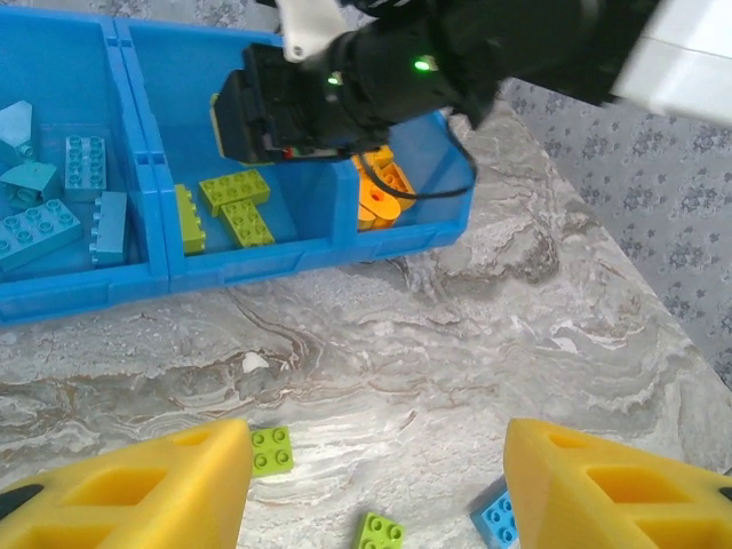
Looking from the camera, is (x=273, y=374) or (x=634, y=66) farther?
(x=273, y=374)

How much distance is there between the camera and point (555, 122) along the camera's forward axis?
82.3 cm

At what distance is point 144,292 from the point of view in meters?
0.347

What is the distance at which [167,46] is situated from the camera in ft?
1.374

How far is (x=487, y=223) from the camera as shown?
60.0cm

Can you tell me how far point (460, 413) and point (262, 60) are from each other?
1.126 ft

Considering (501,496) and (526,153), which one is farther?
(526,153)

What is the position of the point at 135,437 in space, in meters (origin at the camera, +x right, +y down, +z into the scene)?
(-0.172, 0.118, 0.324)

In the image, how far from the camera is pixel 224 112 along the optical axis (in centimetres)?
29.5

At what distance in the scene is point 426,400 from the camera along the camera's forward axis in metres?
0.425

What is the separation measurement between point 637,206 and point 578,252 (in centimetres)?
18.3

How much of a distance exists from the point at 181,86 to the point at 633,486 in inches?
19.97

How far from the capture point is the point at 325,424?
0.379 metres

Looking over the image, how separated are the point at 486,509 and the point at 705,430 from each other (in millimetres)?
349

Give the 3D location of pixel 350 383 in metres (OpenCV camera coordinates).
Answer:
(-0.019, 0.098, 0.407)

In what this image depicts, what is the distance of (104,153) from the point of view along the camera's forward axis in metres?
0.420

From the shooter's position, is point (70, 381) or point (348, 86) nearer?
point (348, 86)
